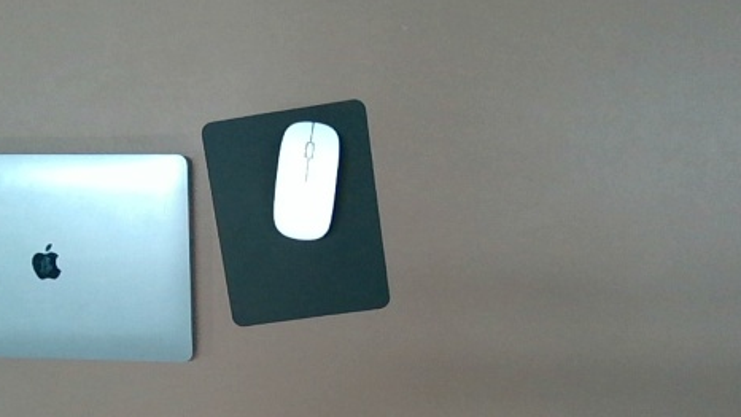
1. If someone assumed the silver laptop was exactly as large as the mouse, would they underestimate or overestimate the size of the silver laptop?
Underestimate
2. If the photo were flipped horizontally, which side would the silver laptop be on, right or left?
Right
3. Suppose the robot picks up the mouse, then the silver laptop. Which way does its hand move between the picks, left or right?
Left
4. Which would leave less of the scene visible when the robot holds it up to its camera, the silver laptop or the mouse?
The silver laptop
